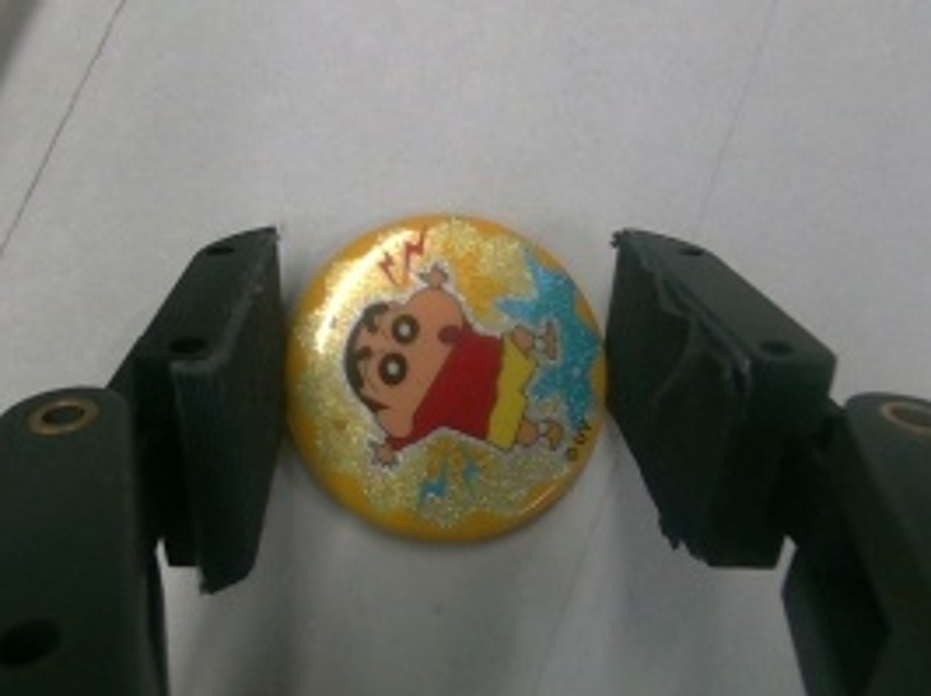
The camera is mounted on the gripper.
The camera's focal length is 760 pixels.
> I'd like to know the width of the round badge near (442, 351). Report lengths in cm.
Approximately 4.2 centimeters
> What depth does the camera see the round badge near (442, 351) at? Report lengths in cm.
Approximately 10.0 centimeters
